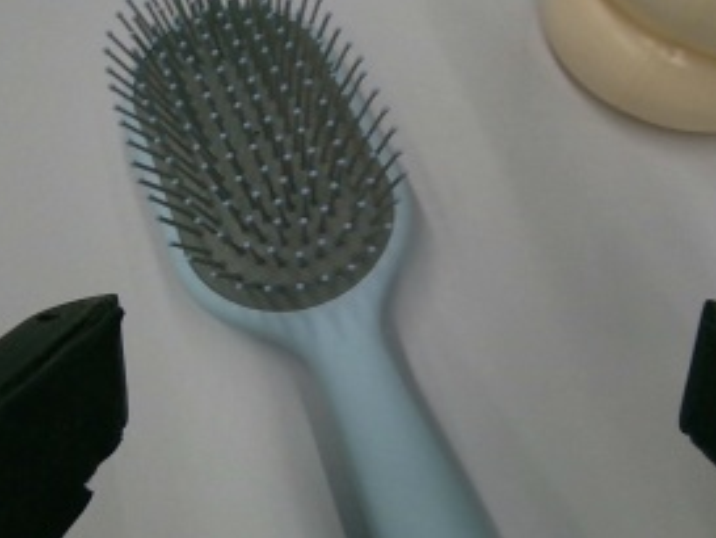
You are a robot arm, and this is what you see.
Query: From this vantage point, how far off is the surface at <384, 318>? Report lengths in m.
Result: Looks like 0.169 m.
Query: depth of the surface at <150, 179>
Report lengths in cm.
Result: It's roughly 18.6 cm from the lens.
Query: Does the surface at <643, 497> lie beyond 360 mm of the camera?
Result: no
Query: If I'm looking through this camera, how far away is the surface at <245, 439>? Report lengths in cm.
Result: 15.8 cm.
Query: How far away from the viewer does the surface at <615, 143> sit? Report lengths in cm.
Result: Looks like 19.2 cm.
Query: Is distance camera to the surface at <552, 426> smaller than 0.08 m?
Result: no
